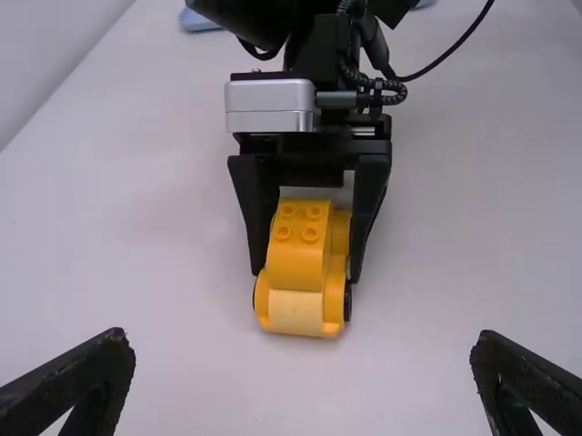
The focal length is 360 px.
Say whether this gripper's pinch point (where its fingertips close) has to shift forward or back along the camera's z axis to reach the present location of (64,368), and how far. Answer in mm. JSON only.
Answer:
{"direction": "back", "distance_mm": 25}

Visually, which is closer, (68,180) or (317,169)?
(317,169)

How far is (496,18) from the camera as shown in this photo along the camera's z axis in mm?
425

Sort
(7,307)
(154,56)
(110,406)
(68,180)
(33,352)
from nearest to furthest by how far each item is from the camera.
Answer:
(110,406) → (33,352) → (7,307) → (68,180) → (154,56)

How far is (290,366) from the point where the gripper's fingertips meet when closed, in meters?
0.14

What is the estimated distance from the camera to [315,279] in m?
0.20

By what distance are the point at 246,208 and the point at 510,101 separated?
27.9 centimetres

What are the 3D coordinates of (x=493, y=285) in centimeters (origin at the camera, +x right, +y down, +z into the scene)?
(12.8, 4.2, 23.1)

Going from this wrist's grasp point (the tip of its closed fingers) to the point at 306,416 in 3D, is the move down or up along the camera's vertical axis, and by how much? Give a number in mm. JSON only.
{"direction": "down", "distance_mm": 77}

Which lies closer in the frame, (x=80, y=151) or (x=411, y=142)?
(x=411, y=142)

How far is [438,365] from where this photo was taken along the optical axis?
0.21m

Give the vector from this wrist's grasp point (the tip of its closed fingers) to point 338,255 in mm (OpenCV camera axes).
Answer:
(24, -13, 126)

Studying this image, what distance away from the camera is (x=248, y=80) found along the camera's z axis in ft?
0.58

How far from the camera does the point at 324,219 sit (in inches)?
8.28

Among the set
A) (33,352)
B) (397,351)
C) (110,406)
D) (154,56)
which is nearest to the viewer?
(110,406)

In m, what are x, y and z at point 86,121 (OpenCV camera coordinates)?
(-0.257, -0.122, 0.426)

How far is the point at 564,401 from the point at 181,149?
1.184ft

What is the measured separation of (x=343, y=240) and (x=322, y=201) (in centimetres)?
2.8

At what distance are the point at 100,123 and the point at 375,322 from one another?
1.271 ft

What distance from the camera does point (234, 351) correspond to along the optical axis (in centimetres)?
23.1

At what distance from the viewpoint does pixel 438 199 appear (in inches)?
10.96

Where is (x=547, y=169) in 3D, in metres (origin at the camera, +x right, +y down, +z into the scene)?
(0.199, -0.042, 0.281)

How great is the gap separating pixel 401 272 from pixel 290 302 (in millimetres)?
86

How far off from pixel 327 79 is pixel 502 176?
0.603 feet

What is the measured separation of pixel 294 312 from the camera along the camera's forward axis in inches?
8.20

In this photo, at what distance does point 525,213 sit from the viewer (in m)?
0.26

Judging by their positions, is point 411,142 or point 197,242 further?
point 411,142
